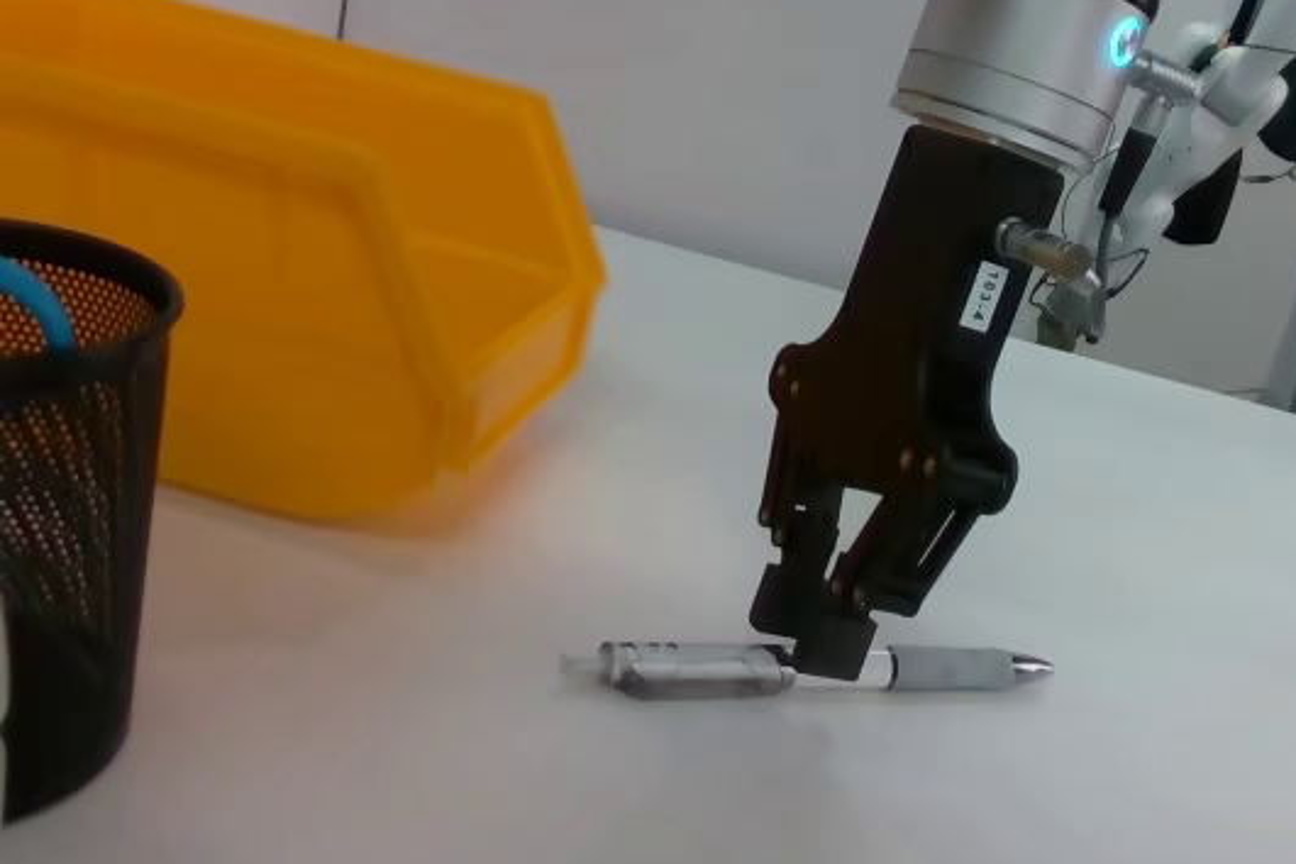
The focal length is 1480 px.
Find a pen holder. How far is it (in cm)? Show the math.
Location: (62, 525)
Edges: (91, 237), (91, 782)
Size in pixels = 782 - 237 = 545 px
True size ≈ 11.9 cm
Distance from the camera = focal length × true size / size in pixels = 1480 × 11.9 / 545 = 32.3 cm
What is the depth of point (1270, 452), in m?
0.700
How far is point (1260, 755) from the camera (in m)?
0.441
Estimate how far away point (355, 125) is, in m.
0.517
